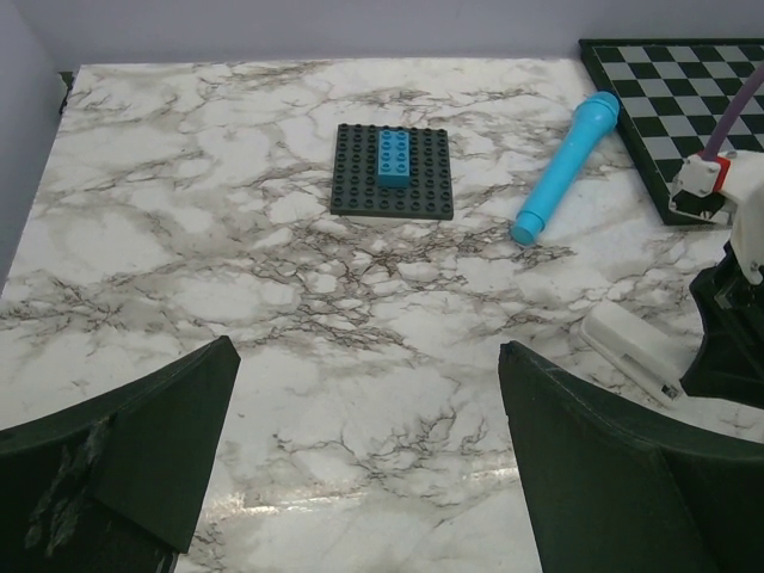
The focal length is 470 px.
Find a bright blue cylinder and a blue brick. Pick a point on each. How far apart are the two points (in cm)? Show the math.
Bright blue cylinder: at (595, 118), depth ≈ 52.5 cm
Blue brick: at (394, 158), depth ≈ 49.0 cm
Offset across the image ≈ 23.5 cm
Depth offset = 52.5 - 49.0 = 3.5 cm
Straight-line distance = √(offset across the image² + depth offset²) = √(23.5² + 3.5²) = 23.8 cm
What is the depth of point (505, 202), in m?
0.507
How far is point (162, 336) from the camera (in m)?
0.409
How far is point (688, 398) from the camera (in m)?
0.405
